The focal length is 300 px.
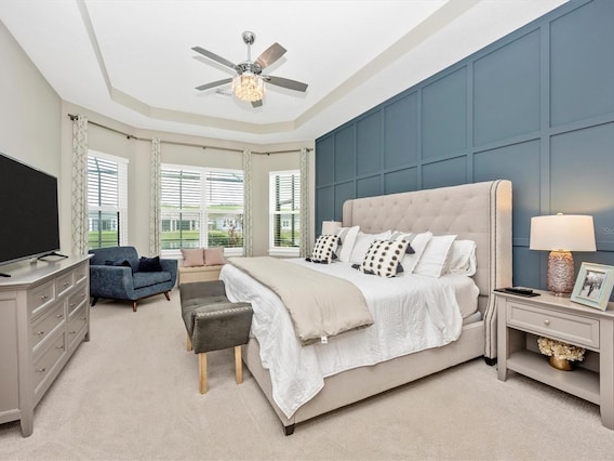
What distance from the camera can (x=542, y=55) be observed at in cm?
271

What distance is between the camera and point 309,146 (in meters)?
6.32

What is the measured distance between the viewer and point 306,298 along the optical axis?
2.00m

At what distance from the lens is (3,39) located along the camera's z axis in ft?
8.62

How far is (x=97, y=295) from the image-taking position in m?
4.27

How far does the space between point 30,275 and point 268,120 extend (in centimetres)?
464

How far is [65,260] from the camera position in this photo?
2.87 metres

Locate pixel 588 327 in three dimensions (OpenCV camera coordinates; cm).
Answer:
(184, 64, 203)

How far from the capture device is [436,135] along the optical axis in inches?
145

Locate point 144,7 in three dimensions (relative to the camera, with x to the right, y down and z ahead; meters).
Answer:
(-1.53, -2.09, 2.74)

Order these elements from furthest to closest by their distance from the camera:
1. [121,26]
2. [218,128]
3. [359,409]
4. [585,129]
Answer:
1. [218,128]
2. [121,26]
3. [585,129]
4. [359,409]

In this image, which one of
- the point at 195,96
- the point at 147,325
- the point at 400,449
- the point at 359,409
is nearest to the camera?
the point at 400,449

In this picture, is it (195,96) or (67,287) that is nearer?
(67,287)

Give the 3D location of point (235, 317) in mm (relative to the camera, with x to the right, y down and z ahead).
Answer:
(-540, 648, 2199)

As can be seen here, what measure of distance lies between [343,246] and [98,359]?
2.98 metres

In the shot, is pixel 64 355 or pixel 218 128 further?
pixel 218 128

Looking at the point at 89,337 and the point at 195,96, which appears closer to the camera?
the point at 89,337

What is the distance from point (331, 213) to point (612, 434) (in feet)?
14.4

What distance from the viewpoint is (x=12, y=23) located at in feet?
8.55

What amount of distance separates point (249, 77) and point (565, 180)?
2960mm

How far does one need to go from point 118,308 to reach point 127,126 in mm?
3285

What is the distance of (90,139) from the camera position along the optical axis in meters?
4.70

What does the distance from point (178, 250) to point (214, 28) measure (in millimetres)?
4263
